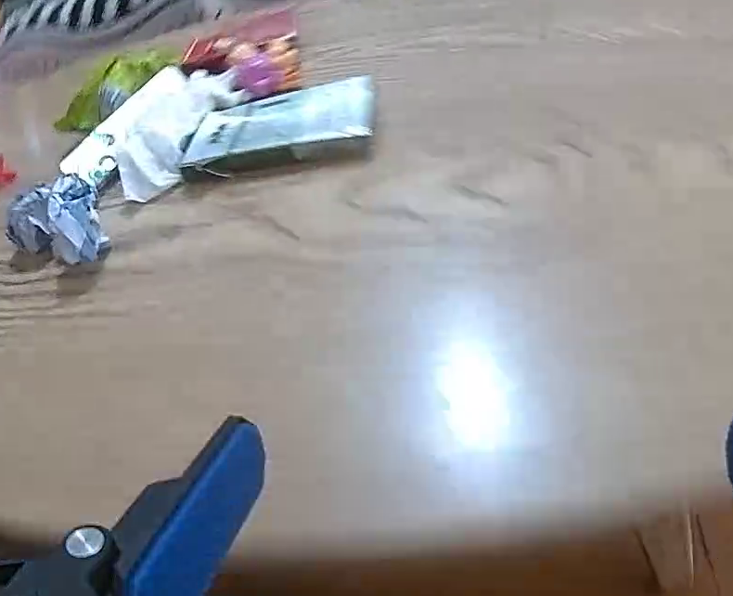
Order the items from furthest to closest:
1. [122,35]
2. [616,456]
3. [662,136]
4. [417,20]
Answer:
[122,35], [417,20], [662,136], [616,456]

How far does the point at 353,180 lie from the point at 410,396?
0.123 m

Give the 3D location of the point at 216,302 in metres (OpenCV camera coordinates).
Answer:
(-0.058, 0.002, 0.216)

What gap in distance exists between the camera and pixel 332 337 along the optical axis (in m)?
0.190

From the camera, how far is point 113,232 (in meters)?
0.274

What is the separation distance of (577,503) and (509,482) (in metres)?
0.018

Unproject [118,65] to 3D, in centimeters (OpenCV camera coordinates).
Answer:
(-18.4, -15.6, 35.4)

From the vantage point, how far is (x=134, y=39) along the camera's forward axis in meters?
0.923

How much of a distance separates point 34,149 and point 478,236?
0.387 m

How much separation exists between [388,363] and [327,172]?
123 millimetres

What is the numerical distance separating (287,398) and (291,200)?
109 millimetres

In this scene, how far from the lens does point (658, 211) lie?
0.655ft

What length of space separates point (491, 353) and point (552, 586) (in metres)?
0.492

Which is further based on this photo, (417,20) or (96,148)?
(417,20)

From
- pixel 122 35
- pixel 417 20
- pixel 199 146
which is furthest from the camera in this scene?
pixel 122 35

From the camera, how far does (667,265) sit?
0.586 feet

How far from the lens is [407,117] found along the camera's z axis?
0.292 m

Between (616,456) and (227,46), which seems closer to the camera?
(616,456)

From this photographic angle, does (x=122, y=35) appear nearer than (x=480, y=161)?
No

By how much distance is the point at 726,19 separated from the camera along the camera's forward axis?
34.1 centimetres

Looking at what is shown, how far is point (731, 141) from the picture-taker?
0.735 ft

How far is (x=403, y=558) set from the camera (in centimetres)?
13.3

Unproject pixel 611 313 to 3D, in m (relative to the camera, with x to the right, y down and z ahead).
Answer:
(0.078, 0.005, 0.170)
